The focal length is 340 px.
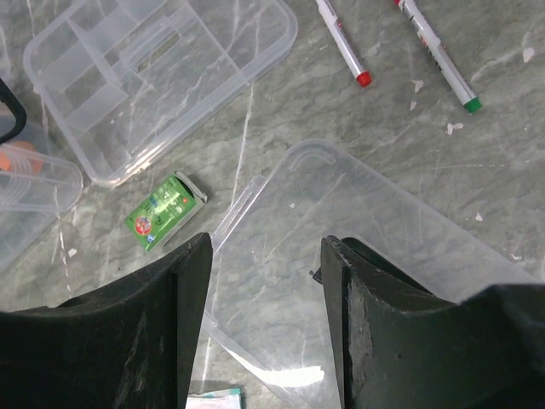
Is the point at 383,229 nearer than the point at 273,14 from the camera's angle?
Yes

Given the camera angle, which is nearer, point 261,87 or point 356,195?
point 356,195

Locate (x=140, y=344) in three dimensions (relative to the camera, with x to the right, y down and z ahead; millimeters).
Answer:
(-30, 31, 73)

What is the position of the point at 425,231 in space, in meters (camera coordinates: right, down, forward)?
(0.106, 0.021, 0.242)

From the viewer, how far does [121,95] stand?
0.293 metres

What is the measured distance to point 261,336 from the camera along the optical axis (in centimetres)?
25.8

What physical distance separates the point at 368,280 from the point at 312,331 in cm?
17.7

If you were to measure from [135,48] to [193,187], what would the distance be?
5.77 inches

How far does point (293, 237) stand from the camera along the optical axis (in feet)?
0.852

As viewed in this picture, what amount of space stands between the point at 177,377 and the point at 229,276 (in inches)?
6.56

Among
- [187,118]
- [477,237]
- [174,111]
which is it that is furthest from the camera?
[174,111]

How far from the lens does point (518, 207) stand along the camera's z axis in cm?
23.2

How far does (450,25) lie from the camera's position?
0.250 metres

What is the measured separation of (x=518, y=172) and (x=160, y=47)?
0.996 ft

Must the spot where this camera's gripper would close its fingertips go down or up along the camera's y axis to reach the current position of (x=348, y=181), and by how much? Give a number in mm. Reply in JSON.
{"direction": "up", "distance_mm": 32}

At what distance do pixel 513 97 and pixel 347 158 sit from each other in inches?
4.92

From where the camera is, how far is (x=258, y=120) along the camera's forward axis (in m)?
0.272

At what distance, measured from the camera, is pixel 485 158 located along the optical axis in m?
0.238

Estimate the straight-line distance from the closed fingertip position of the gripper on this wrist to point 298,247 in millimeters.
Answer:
112

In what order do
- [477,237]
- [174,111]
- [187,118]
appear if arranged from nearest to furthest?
1. [477,237]
2. [187,118]
3. [174,111]

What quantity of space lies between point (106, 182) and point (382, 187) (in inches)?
9.12

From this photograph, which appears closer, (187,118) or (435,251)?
(435,251)

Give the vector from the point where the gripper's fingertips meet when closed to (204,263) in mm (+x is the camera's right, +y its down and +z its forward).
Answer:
(-28, 9, -10)

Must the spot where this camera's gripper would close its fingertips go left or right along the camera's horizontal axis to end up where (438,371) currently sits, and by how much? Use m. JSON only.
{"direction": "right", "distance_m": 0.028}

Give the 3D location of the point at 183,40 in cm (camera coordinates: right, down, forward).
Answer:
(-8.3, -14.1, 29.1)

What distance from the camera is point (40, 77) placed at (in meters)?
0.308

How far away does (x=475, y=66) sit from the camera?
244 millimetres
